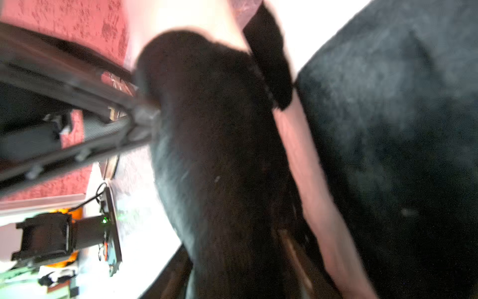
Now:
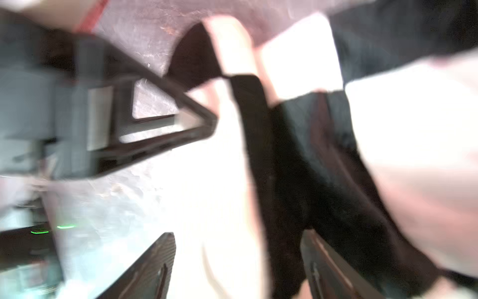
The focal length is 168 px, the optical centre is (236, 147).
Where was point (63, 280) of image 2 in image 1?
[121, 261]
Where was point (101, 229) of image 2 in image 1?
[137, 226]
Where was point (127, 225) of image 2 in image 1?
[151, 227]
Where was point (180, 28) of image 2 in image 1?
hidden
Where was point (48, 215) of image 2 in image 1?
[112, 207]
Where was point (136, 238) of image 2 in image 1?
[156, 241]
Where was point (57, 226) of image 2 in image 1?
[116, 216]
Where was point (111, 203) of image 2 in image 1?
[142, 205]
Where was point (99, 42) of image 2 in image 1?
moved
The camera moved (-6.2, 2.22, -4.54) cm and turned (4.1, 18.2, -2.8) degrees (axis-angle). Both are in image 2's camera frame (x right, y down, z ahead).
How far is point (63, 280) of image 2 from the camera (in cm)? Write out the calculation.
Match in image 1: (121, 261)
Lens distortion: small, but non-square pixels can throw off triangulation
Depth ~ 29.6 cm
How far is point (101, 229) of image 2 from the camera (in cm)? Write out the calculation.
Match in image 1: (137, 226)
Lens distortion: small, but non-square pixels can throw off triangulation
Depth ~ 28.4 cm
